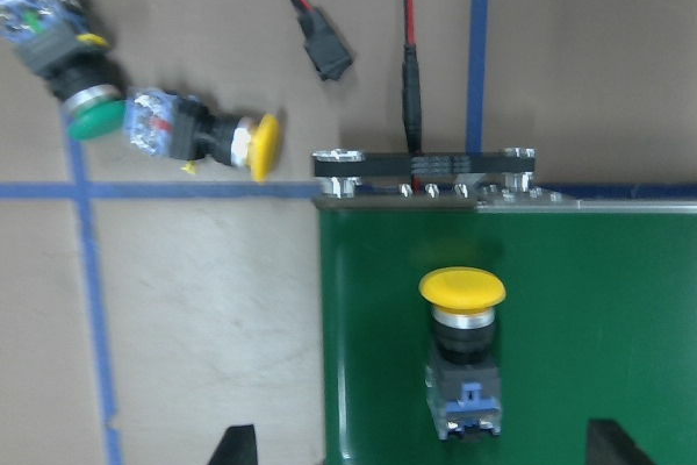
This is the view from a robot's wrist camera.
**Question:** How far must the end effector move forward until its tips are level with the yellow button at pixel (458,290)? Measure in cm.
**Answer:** 10.4cm

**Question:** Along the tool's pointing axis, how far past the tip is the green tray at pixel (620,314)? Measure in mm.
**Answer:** 130mm

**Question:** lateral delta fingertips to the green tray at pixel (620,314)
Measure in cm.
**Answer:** Right by 11.8cm

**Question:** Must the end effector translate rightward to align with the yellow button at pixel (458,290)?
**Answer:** Yes

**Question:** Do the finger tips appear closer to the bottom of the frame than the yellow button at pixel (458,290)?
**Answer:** Yes

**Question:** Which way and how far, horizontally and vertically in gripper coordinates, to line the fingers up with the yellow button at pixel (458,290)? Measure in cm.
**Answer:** Right by 2.7cm and up by 2.2cm

